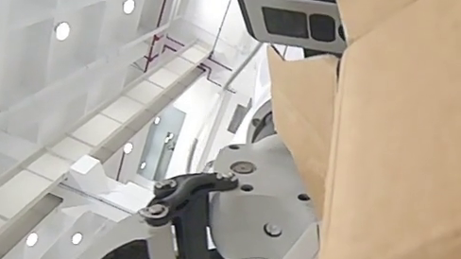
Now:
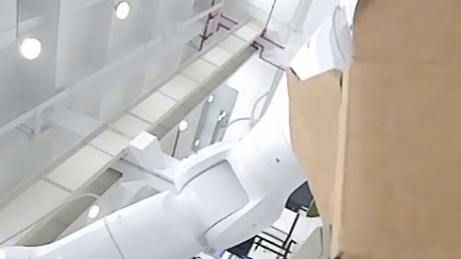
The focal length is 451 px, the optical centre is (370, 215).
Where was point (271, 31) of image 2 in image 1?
[219, 53]
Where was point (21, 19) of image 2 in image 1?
out of view
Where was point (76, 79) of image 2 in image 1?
[12, 102]
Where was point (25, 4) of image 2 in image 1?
out of view
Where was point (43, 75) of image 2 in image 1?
out of view
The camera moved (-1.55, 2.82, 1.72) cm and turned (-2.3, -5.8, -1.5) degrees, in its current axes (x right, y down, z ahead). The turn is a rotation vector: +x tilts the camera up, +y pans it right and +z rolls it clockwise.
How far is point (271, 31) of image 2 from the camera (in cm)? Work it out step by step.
Same point in image 1: (219, 53)
Lens distortion: small
With the camera's turn undone = (219, 53) rotated by (2.3, 5.8, 1.5) degrees = (271, 34)
Disparity in y = 34 - 31 = 3 px, too small to triangulate
Depth: about 569.1 cm
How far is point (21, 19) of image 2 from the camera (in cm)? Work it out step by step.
Same point in image 1: out of view, so can't triangulate
Depth: about 415.9 cm
